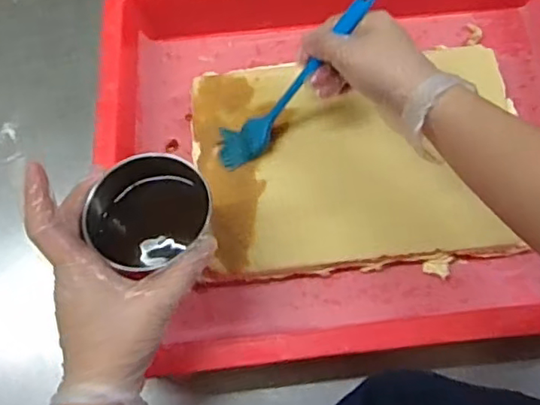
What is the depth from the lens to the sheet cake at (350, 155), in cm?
54.3
